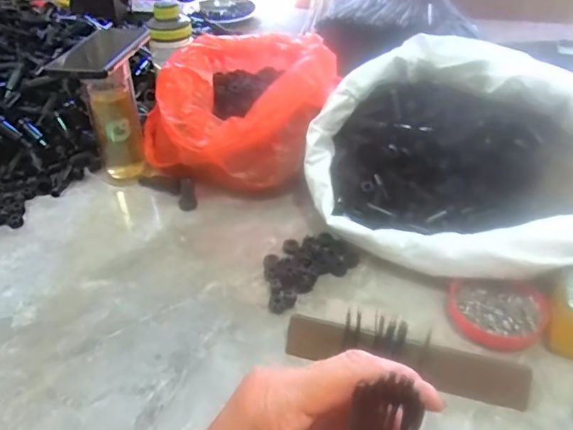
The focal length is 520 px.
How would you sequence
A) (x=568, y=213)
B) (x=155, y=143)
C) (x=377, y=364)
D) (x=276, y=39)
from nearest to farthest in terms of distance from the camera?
(x=377, y=364) < (x=568, y=213) < (x=155, y=143) < (x=276, y=39)

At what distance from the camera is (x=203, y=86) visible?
0.712 meters

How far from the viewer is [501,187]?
593 mm

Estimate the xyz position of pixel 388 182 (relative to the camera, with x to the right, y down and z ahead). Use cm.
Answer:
(12.6, -4.1, 64.5)

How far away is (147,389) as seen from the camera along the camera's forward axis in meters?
0.472

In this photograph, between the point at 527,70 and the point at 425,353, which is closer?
the point at 425,353

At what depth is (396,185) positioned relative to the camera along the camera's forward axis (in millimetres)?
641

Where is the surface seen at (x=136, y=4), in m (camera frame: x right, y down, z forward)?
(-0.371, -0.520, 1.263)

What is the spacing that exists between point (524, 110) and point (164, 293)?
0.456 metres

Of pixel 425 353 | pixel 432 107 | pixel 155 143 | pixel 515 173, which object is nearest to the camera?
pixel 425 353

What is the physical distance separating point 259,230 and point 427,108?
0.845 ft

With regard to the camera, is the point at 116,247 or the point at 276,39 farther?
the point at 276,39

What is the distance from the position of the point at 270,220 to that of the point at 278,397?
45.2 cm

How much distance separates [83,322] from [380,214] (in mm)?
355

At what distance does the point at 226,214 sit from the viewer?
0.681 metres

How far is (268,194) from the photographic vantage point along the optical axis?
0.715 m

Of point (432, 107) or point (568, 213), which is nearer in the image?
point (568, 213)

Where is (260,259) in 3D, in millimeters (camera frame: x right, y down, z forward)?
(-31, 52, 608)

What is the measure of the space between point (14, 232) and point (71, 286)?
14.0 centimetres

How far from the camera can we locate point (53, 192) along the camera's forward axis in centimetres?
71.9

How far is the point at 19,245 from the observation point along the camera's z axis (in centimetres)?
62.8

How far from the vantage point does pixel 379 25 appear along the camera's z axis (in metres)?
0.963

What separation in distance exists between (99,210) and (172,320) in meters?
0.235
